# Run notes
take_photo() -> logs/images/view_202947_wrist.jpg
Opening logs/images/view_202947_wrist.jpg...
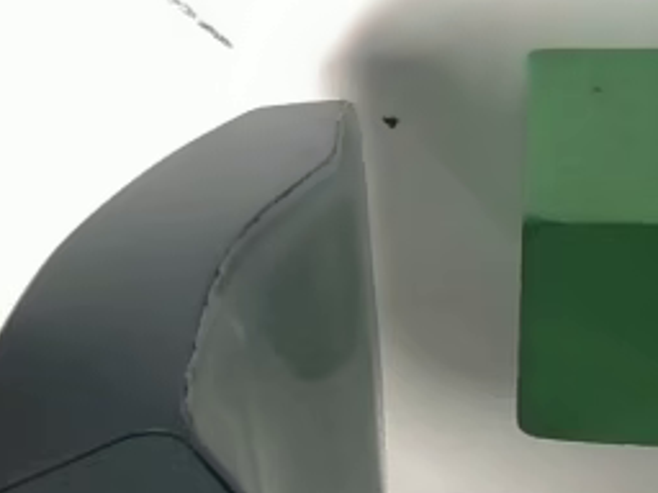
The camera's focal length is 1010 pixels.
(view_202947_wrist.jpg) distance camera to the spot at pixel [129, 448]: 0.076 metres
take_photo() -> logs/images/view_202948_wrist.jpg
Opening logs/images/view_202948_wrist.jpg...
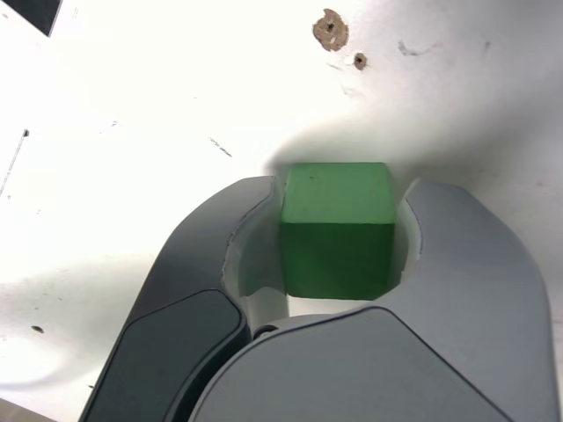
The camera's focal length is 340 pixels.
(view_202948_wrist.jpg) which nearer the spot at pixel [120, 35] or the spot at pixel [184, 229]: The spot at pixel [184, 229]
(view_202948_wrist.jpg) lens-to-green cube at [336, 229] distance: 0.110 metres
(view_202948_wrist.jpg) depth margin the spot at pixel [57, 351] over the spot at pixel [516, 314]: 0.245 metres
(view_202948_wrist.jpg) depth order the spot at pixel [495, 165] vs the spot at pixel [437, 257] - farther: The spot at pixel [495, 165]
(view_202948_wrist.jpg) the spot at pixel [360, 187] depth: 0.124 metres
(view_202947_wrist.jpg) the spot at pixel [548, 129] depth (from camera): 0.130 metres
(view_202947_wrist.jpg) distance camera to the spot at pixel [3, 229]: 0.189 metres
